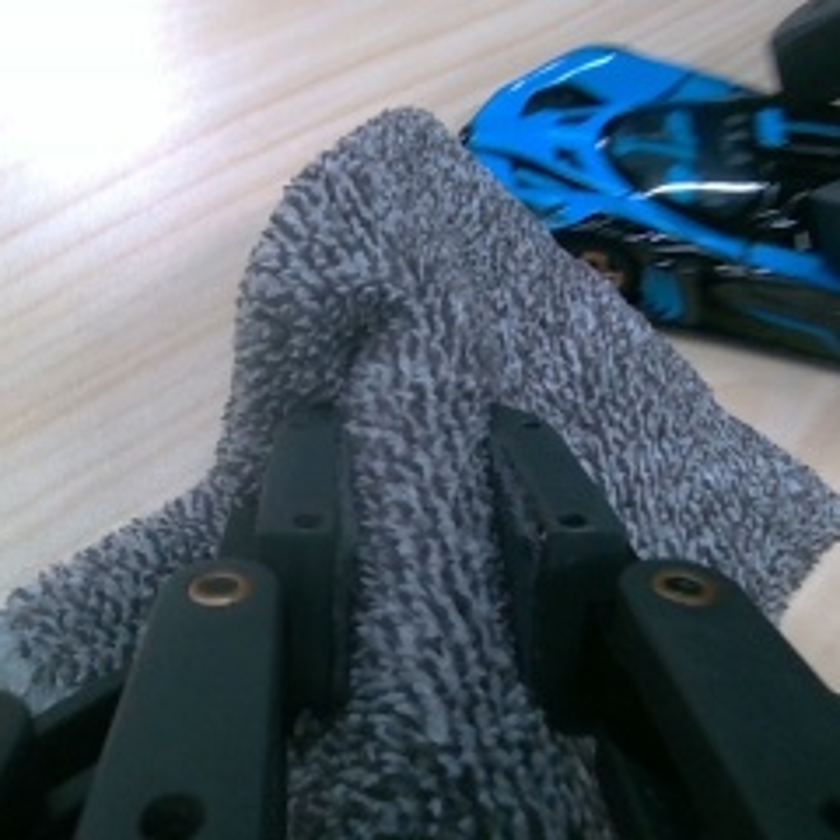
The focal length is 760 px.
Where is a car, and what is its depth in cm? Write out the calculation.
Pixel: (663, 162)
Opposite edges: (752, 341), (796, 104)
Size in pixels = sqrt((796 - 752)^2 + (341 - 104)^2) = 241 px
Actual size: about 5.2 cm
Depth = focal length * actual size / size in pixels = 760 * 5.2 / 241 = 16.4 cm
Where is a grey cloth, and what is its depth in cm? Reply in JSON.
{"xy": [421, 313], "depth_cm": 9.9}
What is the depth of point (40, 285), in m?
0.165
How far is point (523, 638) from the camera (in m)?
0.076
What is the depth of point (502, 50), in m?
0.219
